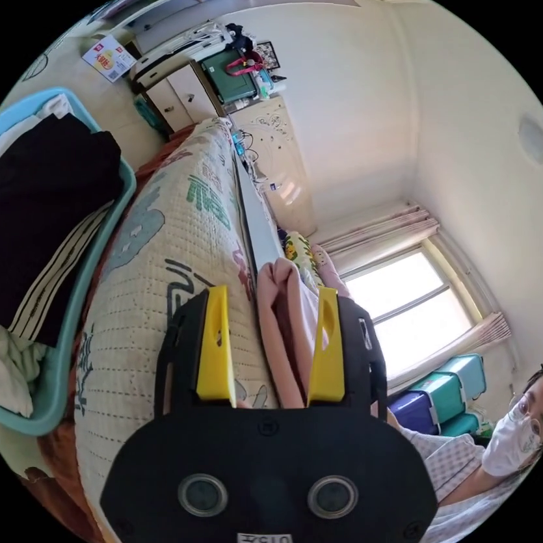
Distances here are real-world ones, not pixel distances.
The spot at pixel (385,233) and the spot at pixel (335,253) are 3.0 ft apart.
Along the camera's viewing axis, the spot at pixel (333,263) is 8.8 ft out.
In this image, the depth of the spot at pixel (172,167) is roughly 1.1 ft.
In this image, the depth of the spot at pixel (385,233) is roughly 8.5 ft.
